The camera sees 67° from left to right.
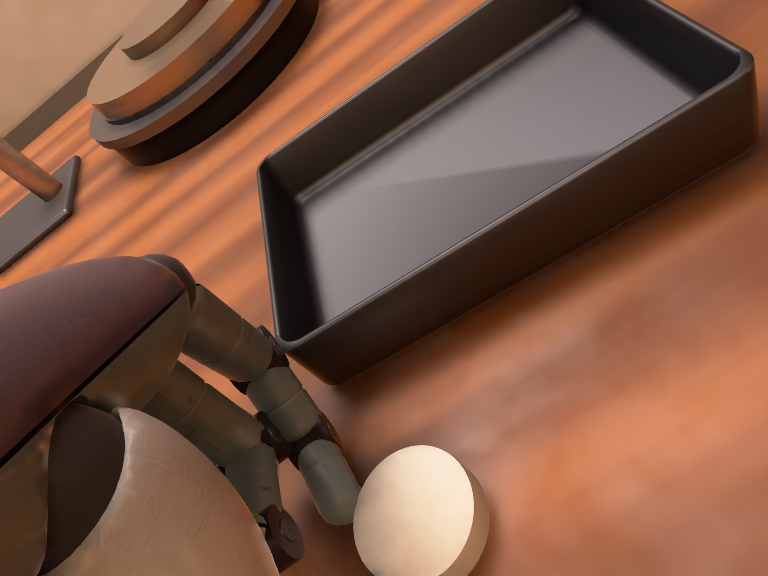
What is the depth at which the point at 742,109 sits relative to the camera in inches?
6.28

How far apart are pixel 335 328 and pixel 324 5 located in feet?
1.071

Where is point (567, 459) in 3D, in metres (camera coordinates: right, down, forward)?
(0.047, 0.044, 0.151)

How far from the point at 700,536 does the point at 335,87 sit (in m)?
0.290

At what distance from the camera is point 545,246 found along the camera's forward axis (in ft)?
0.586

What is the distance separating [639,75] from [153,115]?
0.307m

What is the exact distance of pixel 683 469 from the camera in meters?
0.136

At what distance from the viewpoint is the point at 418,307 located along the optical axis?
0.605ft

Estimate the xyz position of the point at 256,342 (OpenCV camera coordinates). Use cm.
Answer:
(-3.5, 1.5, 16.3)

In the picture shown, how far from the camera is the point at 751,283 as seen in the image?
0.151m

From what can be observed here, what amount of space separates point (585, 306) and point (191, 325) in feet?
0.364

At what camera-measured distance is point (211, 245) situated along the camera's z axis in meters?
0.312

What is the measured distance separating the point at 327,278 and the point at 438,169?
0.064 meters

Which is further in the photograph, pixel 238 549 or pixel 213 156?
pixel 213 156

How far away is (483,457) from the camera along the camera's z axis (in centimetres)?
16.3

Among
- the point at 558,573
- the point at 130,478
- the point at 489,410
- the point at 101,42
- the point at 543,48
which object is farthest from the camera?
the point at 101,42

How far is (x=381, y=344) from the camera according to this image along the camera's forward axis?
0.632ft

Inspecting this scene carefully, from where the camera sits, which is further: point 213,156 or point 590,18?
point 213,156

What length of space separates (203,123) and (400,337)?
10.50 inches

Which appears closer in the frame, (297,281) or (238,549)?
(238,549)

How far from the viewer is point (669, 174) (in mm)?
170

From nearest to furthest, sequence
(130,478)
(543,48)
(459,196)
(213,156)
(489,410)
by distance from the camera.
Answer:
(130,478) → (489,410) → (459,196) → (543,48) → (213,156)

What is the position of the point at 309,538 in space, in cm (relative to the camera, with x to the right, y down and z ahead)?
(-2.3, 7.6, 17.8)
